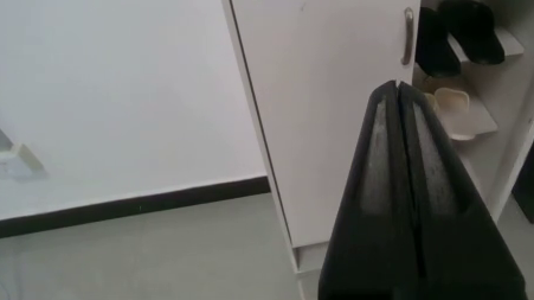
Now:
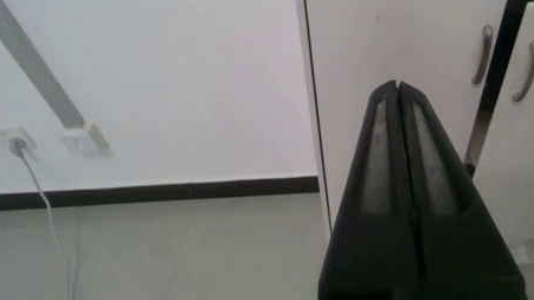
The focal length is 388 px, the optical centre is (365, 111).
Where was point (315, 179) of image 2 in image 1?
[265, 179]
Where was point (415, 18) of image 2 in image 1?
[339, 5]
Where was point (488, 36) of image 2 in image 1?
[410, 18]
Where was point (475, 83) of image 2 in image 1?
[404, 64]
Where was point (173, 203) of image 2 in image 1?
[123, 220]
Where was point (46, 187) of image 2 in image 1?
out of view
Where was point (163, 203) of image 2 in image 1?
[112, 221]
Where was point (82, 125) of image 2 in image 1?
[10, 147]
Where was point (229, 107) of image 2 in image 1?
[171, 113]
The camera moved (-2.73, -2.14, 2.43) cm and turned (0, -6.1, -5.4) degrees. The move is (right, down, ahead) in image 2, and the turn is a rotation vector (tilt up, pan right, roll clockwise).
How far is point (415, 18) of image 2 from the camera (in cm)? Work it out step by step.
Same point in image 1: (339, 5)
Lens distortion: small
Without the rotation = (339, 5) rotated by (0, 6.1, 5.4) degrees = (390, 5)
Shift in x = 390 - 415 = -25 px
Pixels from centre = 390 - 365 = 25 px
Depth = (focal length * move right - pixels from centre * move ahead) / shift = (388 * (-2.73) - 25 * 2.43) / (-25) = (-1059.24 - 60.75) / (-25) = -1119.99 / (-25) = 44.8 cm
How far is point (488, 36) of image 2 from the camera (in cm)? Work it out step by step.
Same point in image 1: (410, 18)
Lens distortion: small
Without the rotation = (410, 18) rotated by (0, 6.1, 5.4) degrees = (461, 23)
Shift in x = 461 - 488 = -27 px
Pixels from centre = 461 - 365 = 96 px
Depth = (focal length * move right - pixels from centre * move ahead) / shift = (388 * (-2.73) - 96 * 2.43) / (-27) = (-1059.24 - 233.28) / (-27) = -1292.52 / (-27) = 47.9 cm
